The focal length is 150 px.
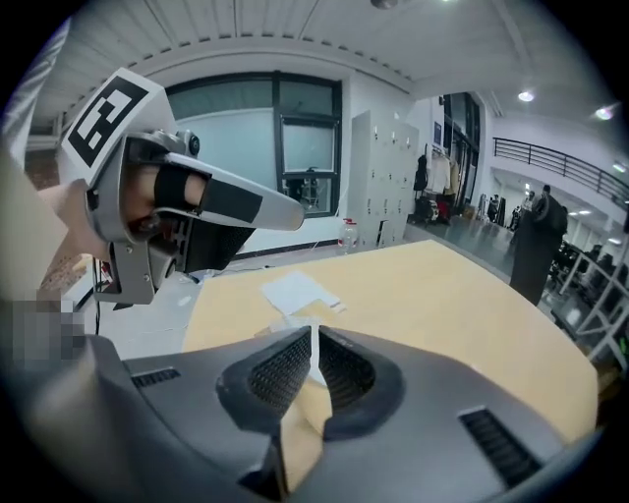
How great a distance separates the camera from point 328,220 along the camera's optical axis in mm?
2336

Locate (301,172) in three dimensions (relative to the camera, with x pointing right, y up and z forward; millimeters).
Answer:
(-167, 1173, 1970)

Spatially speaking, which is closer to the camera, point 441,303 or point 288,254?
point 441,303

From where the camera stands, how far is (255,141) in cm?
164.9

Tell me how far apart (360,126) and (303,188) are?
1171 mm

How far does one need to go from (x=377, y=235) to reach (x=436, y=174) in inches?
69.13

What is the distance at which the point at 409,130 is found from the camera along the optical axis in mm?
1397

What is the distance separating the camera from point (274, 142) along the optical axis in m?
1.698

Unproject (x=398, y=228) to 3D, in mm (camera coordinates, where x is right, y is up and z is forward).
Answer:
(1321, 401, 2099)

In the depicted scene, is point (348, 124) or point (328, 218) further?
point (328, 218)

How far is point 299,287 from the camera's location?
36.3 centimetres

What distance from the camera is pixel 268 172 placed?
1904 mm

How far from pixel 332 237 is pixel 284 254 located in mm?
791

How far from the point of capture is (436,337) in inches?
8.81

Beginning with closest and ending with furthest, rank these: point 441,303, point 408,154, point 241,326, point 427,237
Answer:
point 241,326 < point 441,303 < point 408,154 < point 427,237

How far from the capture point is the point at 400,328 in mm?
255

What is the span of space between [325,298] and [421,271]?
33.5 centimetres
